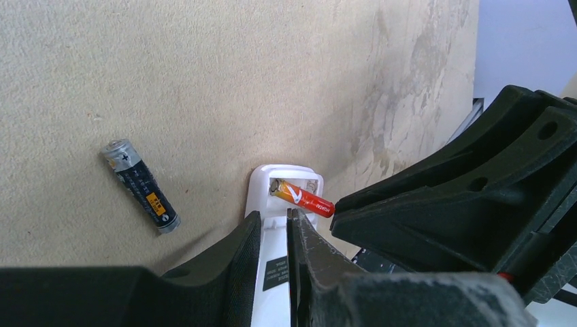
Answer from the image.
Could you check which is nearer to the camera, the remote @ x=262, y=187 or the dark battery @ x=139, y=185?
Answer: dark battery
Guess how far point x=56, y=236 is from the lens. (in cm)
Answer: 10.1
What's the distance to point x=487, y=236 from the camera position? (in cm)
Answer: 14.6
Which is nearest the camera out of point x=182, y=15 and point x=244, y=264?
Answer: point x=244, y=264
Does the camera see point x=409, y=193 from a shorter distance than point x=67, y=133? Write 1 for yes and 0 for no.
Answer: 0
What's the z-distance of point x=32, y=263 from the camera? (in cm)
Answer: 9.7
